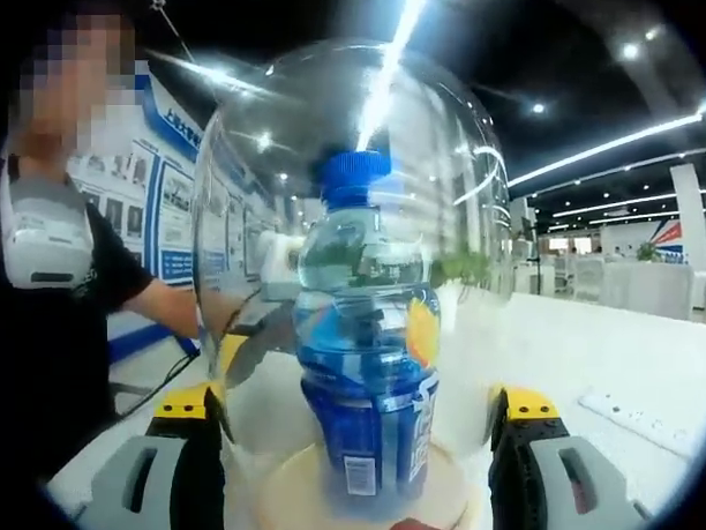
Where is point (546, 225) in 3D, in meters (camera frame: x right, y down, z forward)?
(4.062, -0.863, 3.911)

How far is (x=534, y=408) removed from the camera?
6.4 cm

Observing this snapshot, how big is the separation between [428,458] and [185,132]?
2.82 m

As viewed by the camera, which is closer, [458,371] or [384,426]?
[384,426]

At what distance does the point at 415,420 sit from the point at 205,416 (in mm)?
85

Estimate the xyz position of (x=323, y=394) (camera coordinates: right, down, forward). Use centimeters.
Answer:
(-1.2, 5.2, 8.8)

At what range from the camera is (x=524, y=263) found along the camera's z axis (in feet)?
10.37

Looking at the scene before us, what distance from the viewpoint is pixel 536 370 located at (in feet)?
0.91

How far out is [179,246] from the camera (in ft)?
6.17

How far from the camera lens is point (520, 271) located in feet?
10.41

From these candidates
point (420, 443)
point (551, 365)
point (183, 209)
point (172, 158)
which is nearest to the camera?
point (420, 443)

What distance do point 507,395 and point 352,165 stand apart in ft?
0.41

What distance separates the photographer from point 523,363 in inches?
12.33

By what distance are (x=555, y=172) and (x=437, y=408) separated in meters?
4.69

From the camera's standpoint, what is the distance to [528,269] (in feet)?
10.20

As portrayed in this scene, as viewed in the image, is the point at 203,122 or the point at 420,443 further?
the point at 203,122

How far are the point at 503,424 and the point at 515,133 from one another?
12.482 ft

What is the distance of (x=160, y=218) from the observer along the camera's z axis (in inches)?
61.85

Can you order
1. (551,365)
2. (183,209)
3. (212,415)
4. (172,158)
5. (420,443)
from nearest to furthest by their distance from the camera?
(212,415) → (420,443) → (551,365) → (172,158) → (183,209)

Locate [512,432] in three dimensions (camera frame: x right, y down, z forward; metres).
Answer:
(0.054, 0.057, 0.055)

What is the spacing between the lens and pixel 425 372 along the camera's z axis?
89mm

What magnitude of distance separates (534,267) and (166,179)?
4787 mm

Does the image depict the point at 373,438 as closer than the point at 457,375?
Yes
